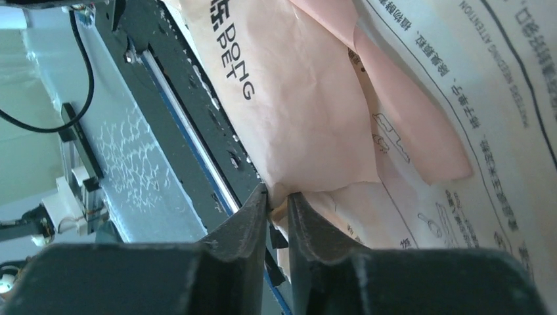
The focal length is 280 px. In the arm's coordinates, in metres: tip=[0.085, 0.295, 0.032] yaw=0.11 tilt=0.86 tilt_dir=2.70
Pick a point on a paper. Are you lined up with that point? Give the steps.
Paper: at (287, 85)
Spot straight below the gripper: (304, 174)
Offset right in the picture ≈ 0.012 m, ignoring height (the point only appears left of the landing spot because of the viewpoint)
Offset up in the picture ≈ 0.058 m
Picture right, in the arm's axes = (cos(yaw), sin(yaw)) = (cos(0.11), sin(0.11)) = (0.994, 0.110)
Picture up, in the arm's axes = (-sin(yaw), cos(yaw)) = (-0.110, 0.994)
Move = offset right · picture right + offset up · picture up = 0.012 · (0.994, 0.110) + 0.058 · (-0.110, 0.994) = (0.006, 0.059) m
Target = tip + move = (0.085, 0.295) + (0.006, 0.059) = (0.091, 0.354) m
Distance to move = √(0.006² + 0.059²) = 0.059 m
Lined up (within 0.02 m)? 0.059 ≥ 0.02, so no
